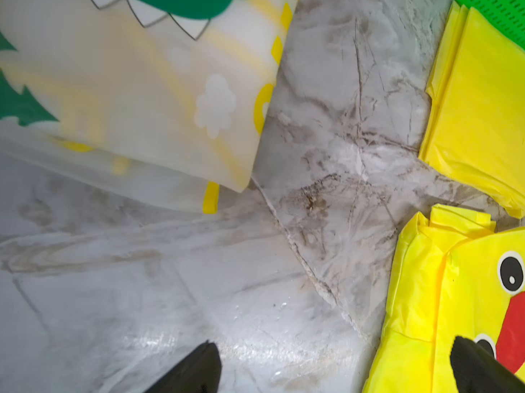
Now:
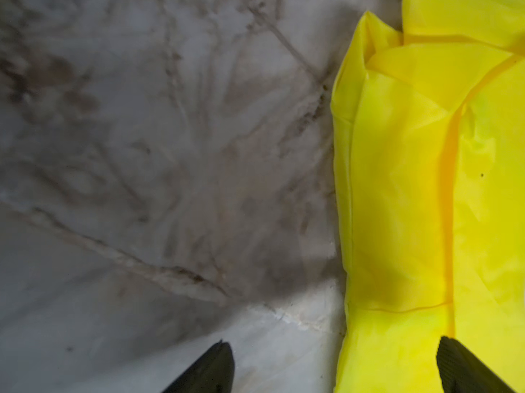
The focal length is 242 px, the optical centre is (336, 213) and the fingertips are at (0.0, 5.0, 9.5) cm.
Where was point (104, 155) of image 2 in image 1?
[321, 231]
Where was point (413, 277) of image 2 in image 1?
[419, 320]
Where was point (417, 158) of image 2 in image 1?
[430, 266]
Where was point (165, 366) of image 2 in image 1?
[301, 329]
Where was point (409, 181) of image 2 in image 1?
[425, 273]
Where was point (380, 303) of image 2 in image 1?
[401, 330]
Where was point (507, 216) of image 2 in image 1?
[462, 303]
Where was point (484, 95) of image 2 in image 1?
[456, 250]
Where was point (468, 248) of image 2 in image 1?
[444, 313]
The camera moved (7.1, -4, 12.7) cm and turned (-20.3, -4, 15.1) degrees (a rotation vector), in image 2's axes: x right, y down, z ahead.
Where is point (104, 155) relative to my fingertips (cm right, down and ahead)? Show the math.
Same point in image 1: (321, 231)
Lens distortion: small
Without the rotation = (321, 231) rotated by (20.3, 4, -15.1) degrees = (331, 146)
Disparity in x = 331 - 104 = 227 px
Pixels from centre = 331 - 336 = -5 px
Depth = (focal length × move right - pixels from centre × move ahead) / disparity = (242 × 7.1 - (-5) × 12.7) / 227 = (1718.2 - (-63.5)) / 227 = 1781.7 / 227 = 7.8 cm
Right of the camera = (x - centre x) × depth / focal length = (104 - 336) × 7.8 / 242 = -7.5 cm
Down from the camera = (y - centre y) × depth / focal length = (155 - 213) × 7.8 / 242 = -1.9 cm
Offset = (right, down, depth) - fingertips = (-7.5, -1.9, 7.8) - (0.0, 5.0, 9.5) = (-7.5, -6.9, -1.7) cm
Between the fingers? no
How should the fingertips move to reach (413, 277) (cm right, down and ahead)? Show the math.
Same point in image 1: (419, 320)
Lens distortion: small, but non-square pixels can throw off triangulation
Depth by eye ≈ 10.0 cm
Right of the camera = (x - centre x) × depth / focal length = (413 - 336) × 10.0 / 242 = 3.2 cm
Down from the camera = (y - centre y) × depth / focal length = (277 - 213) × 10.0 / 242 = 2.6 cm
Offset = (right, down, depth) - fingertips = (3.2, 2.6, 10.0) - (0.0, 5.0, 9.5) = (3.2, -2.4, 0.5) cm
Between the fingers? no
